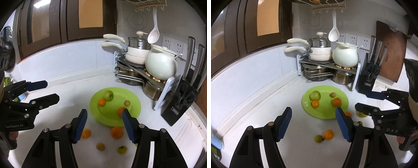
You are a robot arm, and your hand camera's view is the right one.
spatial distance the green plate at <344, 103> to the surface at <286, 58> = 43 cm
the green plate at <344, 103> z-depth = 35 cm
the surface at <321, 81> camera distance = 54 cm
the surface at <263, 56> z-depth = 32 cm
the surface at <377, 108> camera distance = 10 cm
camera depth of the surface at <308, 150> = 20 cm
